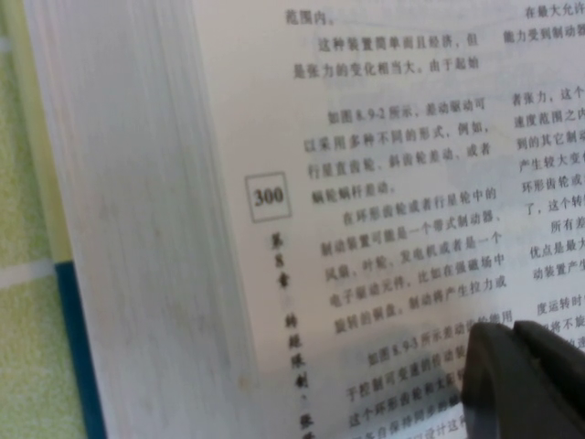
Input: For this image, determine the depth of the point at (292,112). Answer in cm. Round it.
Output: 13 cm, roughly.
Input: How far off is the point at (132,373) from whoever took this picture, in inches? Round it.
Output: That's 5 in.
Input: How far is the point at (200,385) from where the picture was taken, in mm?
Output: Estimated at 124 mm.
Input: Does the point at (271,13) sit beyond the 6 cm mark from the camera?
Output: yes
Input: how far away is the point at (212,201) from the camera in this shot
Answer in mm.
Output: Maybe 123 mm.
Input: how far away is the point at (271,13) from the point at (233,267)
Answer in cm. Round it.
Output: Straight line: 6 cm.
